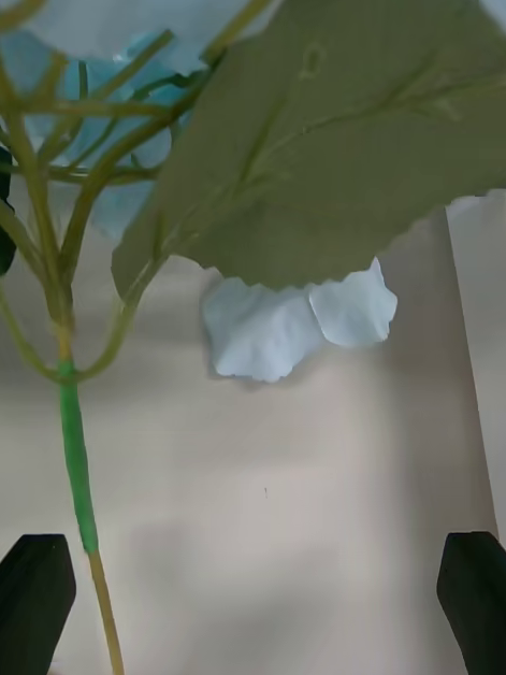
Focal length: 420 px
Question: quick q: the spot at (132, 372) under 7.7 centimetres from the cam? Yes or no?
Answer: no

Question: quick q: the spot at (157, 456) under 8 centimetres from the cam? Yes or no?
Answer: no

Question: quick q: the spot at (218, 281) under 5 centimetres from the cam? Yes or no?
Answer: no

Question: quick q: the spot at (134, 491) under 20 centimetres from the cam? Yes or no?
Answer: yes

